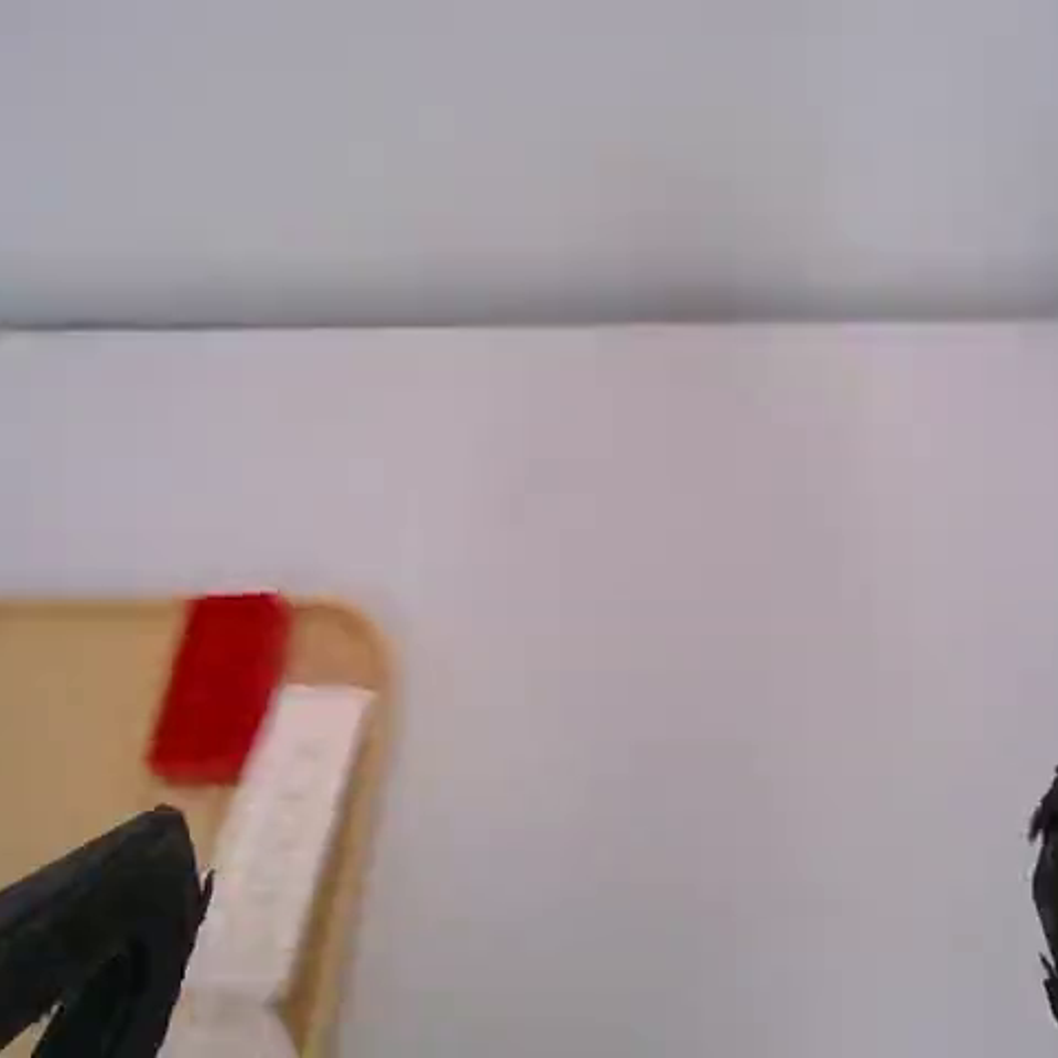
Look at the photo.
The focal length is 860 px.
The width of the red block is 3.5 centimeters.
